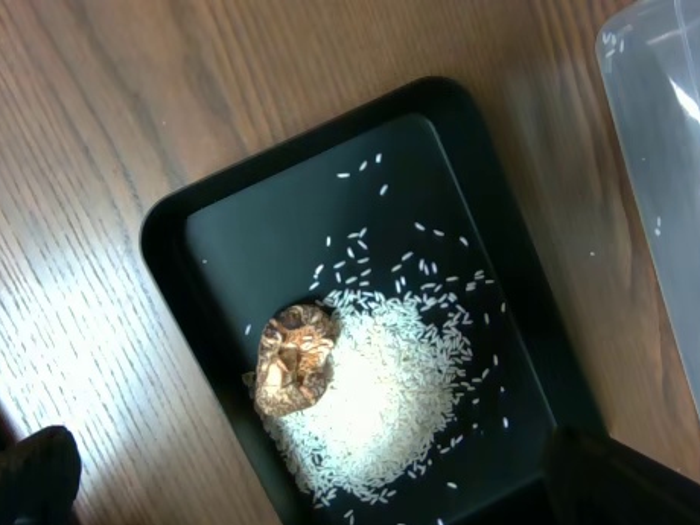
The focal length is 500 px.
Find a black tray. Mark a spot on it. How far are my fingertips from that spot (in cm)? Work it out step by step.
Where the fingertips would meet: at (307, 450), depth ≈ 9.5 cm
Black tray: at (236, 233), depth ≈ 28.4 cm
Forward = object depth - fingertip depth = 28.4 - 9.5 = 18.9 cm
Right of the fingertips ≈ -4.2 cm
Down from the fingertips ≈ -5.7 cm
Straight-line distance = sqrt(forward^2 + right^2 + down^2) = sqrt(18.9^2 + (-4.2)^2 + (-5.7)^2) = 20.2 cm
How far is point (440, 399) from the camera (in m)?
0.31
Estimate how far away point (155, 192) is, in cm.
28.0
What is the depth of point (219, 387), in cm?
27.2
